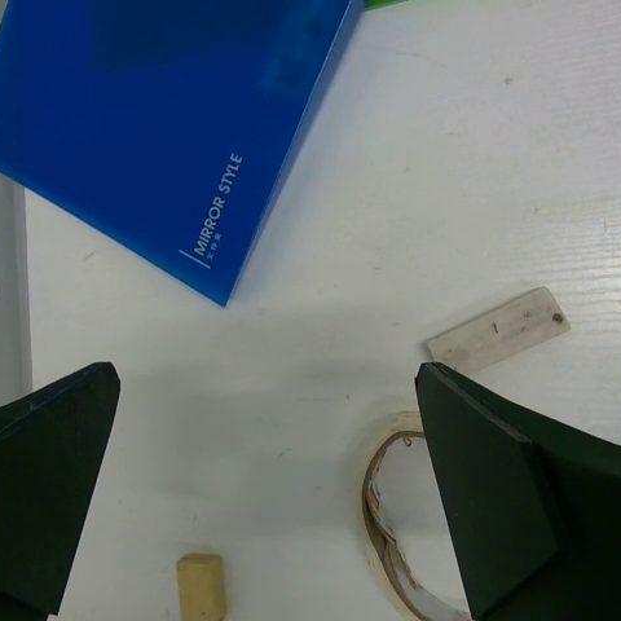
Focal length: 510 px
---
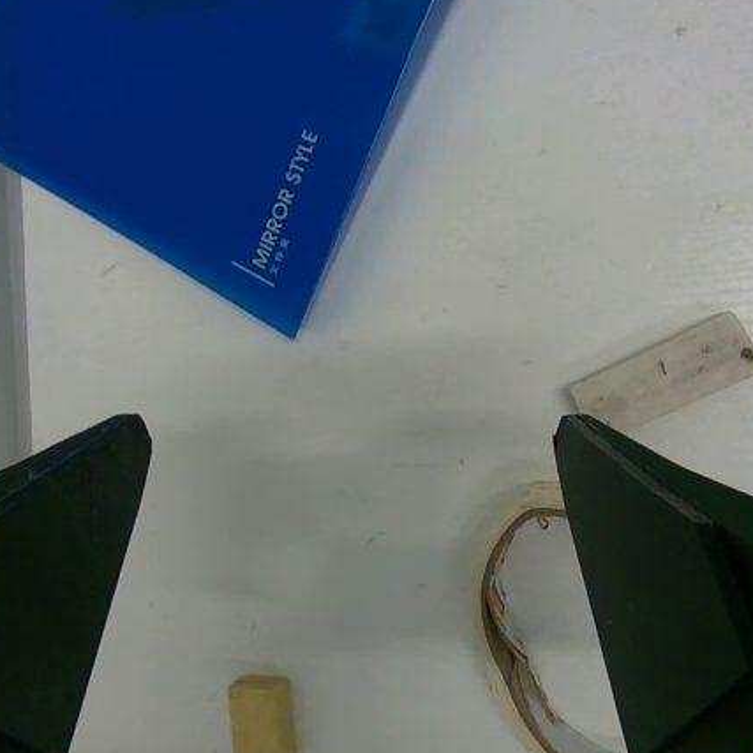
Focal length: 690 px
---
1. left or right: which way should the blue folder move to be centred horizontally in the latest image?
right
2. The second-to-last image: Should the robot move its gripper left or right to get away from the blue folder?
right
